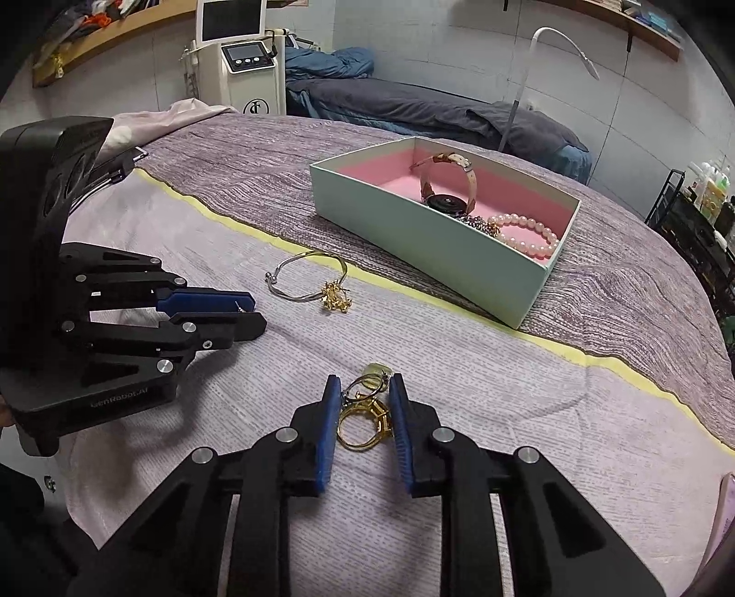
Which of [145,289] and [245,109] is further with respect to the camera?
[245,109]

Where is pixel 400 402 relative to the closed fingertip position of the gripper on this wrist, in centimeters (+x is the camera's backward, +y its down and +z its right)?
(3.2, -0.3, 1.1)

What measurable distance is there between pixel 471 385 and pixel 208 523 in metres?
0.124

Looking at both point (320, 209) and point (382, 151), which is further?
point (382, 151)

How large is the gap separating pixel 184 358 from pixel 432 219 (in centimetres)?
14.8

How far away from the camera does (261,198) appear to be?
0.899 ft

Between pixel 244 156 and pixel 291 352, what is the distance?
0.368 m

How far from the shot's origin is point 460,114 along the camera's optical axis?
0.683 metres

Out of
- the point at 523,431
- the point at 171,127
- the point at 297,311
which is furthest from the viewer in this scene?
the point at 171,127

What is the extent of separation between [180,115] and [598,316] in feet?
3.150

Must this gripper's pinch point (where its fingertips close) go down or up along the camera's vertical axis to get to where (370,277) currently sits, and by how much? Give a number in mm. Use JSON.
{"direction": "up", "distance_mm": 58}

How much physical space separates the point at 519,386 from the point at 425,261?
3.85 inches

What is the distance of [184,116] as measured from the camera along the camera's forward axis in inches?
20.51

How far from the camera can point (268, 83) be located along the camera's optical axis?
887 millimetres

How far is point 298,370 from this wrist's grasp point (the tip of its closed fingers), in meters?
0.036

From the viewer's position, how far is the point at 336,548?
3.09 inches

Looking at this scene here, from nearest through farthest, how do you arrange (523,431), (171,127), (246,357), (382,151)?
(523,431) < (246,357) < (382,151) < (171,127)

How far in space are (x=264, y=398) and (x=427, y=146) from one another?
29.5cm

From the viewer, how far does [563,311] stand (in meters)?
0.158

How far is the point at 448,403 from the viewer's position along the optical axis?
122 millimetres

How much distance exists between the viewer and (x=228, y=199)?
0.272 m

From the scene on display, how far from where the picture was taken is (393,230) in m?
0.185

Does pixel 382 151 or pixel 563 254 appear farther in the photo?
pixel 382 151

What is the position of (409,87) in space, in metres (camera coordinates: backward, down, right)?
(-1.212, -1.253, 0.245)

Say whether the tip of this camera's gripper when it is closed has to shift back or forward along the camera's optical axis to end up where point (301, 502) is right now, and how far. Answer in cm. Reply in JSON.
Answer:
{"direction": "back", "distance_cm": 3.8}

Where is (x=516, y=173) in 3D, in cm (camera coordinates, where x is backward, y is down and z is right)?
(-21.9, -13.0, 14.3)

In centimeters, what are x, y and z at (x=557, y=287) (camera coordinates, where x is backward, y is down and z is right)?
(-17.3, -1.6, 14.1)
